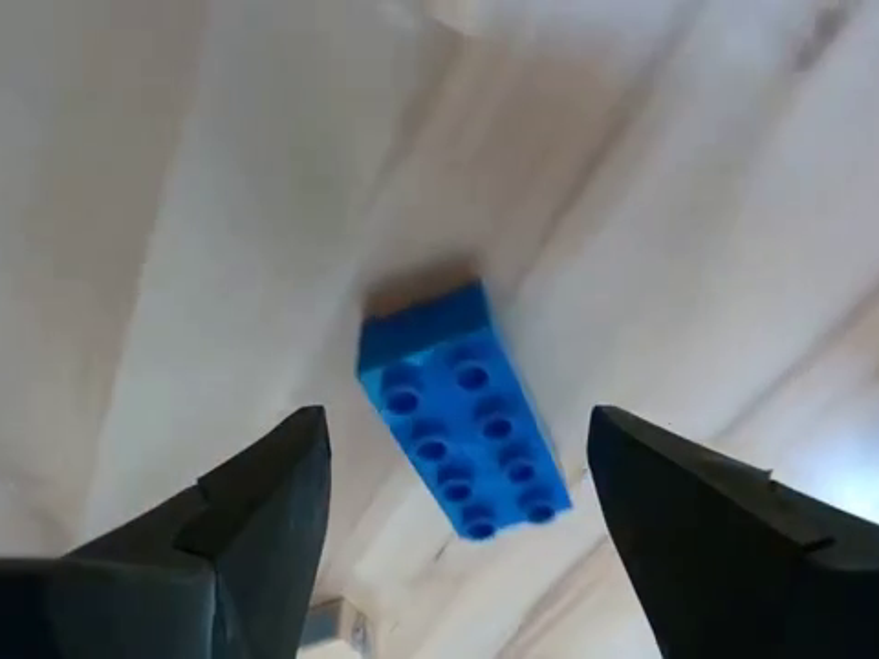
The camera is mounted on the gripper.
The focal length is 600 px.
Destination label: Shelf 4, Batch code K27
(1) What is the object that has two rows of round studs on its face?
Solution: A blue toy building brick
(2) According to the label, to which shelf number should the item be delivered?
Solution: The item should be delivered to shelf 4.
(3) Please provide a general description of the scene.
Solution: A blue studded toy brick lies on a pale, wood-grained surface. Two dark gripper fingers extend into view from the lower left and lower right. Part of another small object is visible near the bottom edge, and a bright glare appears at the right.
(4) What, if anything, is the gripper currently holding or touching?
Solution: The gripper does not appear to be holding or touching anything.
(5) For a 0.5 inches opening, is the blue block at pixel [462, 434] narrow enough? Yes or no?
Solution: No.
